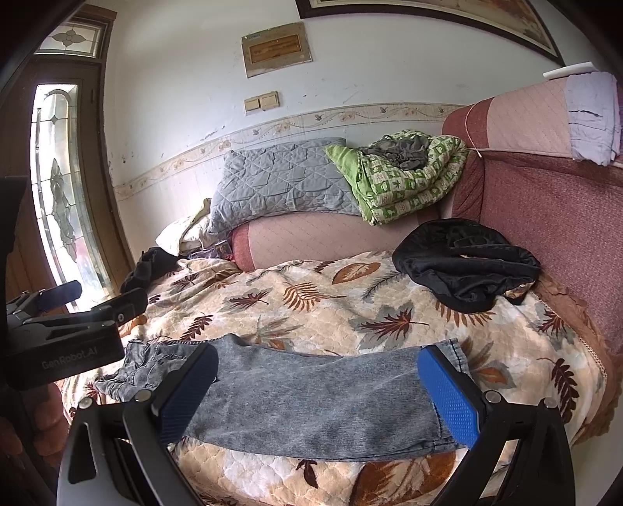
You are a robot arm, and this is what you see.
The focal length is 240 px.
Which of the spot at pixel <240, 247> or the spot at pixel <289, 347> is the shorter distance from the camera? the spot at pixel <289, 347>
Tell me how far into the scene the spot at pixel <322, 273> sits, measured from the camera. 72.7 centimeters
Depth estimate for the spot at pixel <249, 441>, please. 23.9 centimeters
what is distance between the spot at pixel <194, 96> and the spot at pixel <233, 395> 136.4 centimeters
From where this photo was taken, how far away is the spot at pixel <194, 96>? 88.1 centimeters
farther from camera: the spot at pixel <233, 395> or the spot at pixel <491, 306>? the spot at pixel <491, 306>
